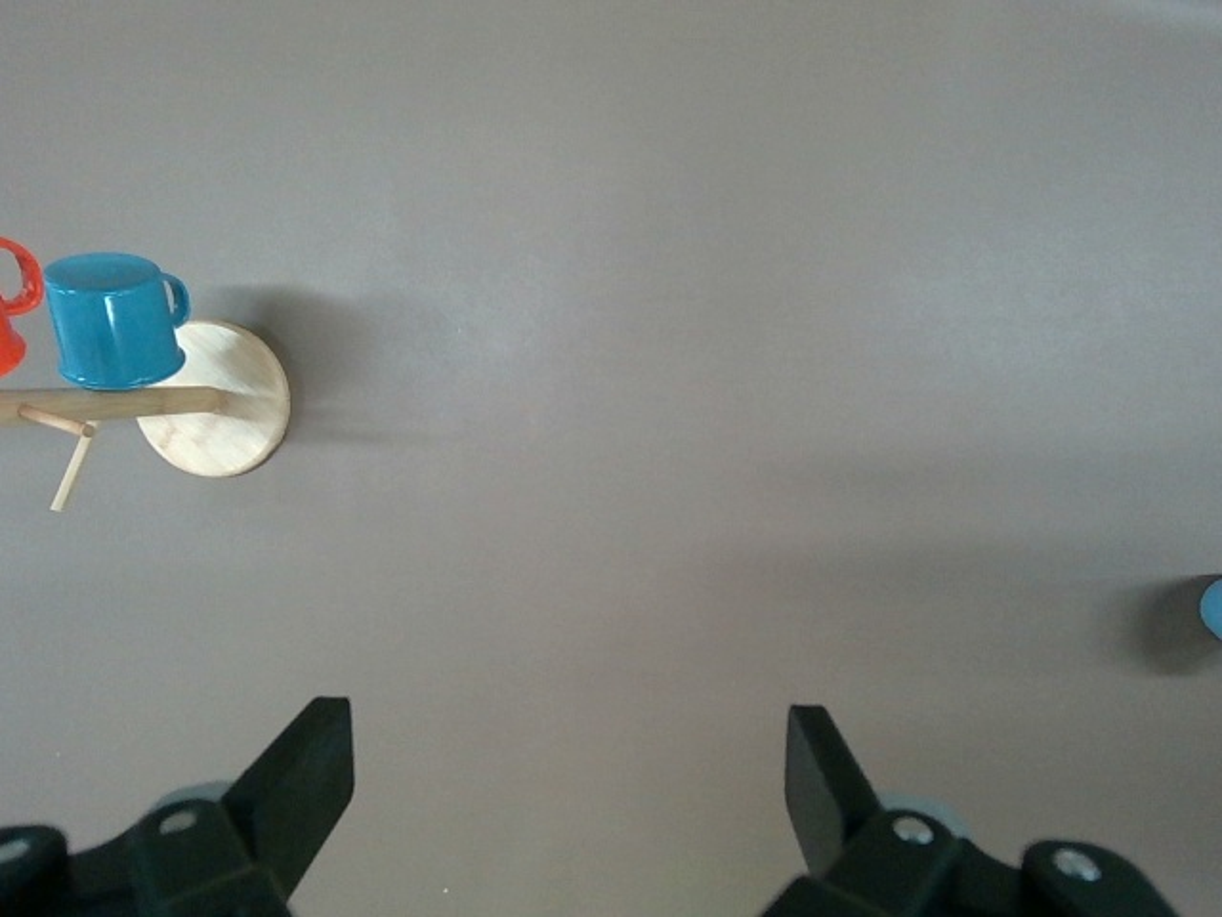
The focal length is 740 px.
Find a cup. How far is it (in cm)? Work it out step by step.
Location: (117, 306)
Opposite edges: (112, 252), (129, 389)
Apparent size = sqrt((129 - 112)^2 + (389 - 252)^2) = 138 px
Physical size ≈ 9.0 cm
Depth = focal length * physical size / apparent size = 740 * 9.0 / 138 = 48.3 cm
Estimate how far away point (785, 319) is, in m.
0.60
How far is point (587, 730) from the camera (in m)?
0.65
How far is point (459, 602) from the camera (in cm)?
64.1
